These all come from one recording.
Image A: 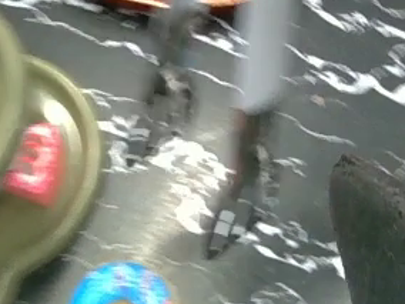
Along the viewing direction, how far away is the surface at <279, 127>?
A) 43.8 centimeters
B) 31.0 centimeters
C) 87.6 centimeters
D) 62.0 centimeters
A)
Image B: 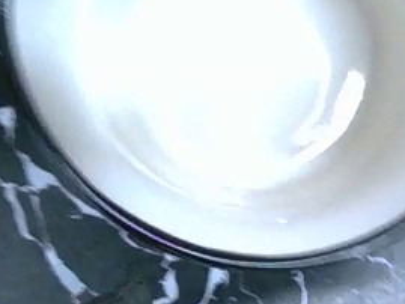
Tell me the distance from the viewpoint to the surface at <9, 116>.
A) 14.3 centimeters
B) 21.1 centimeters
B)
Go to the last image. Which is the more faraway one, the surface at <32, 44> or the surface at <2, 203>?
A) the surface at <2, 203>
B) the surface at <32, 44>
A)
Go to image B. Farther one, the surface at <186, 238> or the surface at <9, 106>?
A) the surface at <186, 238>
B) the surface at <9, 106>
B)
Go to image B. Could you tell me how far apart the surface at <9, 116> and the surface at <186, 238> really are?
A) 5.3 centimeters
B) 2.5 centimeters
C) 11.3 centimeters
C)
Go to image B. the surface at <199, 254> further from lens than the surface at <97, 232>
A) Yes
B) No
B)
